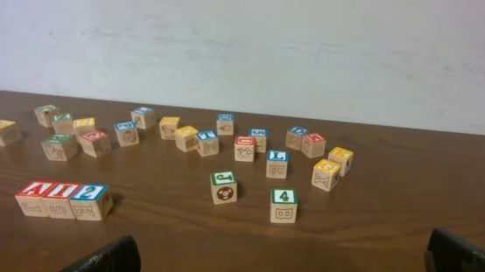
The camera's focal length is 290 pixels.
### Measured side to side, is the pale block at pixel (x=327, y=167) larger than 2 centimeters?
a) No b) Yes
b

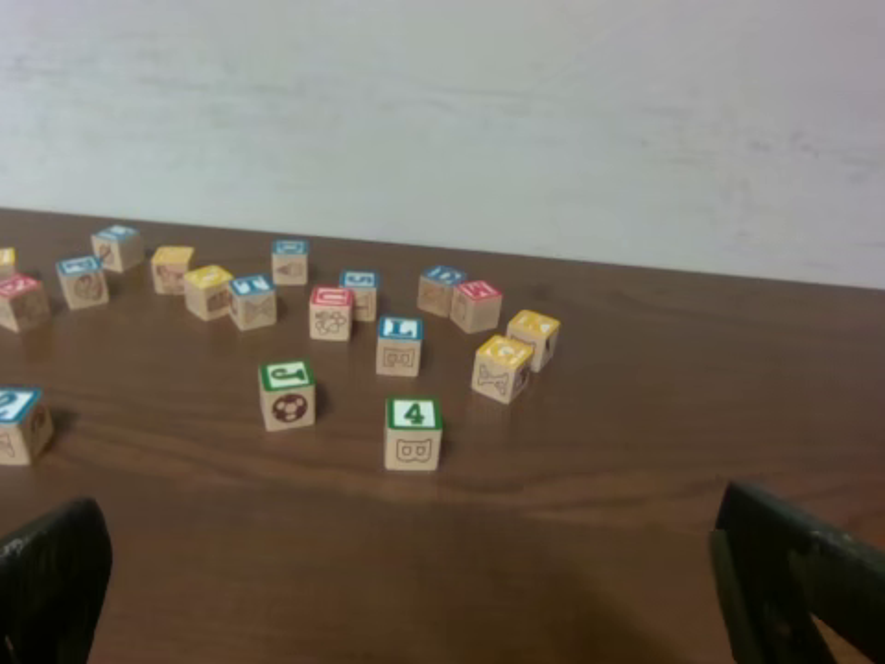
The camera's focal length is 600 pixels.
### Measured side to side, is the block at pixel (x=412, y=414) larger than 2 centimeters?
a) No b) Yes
b

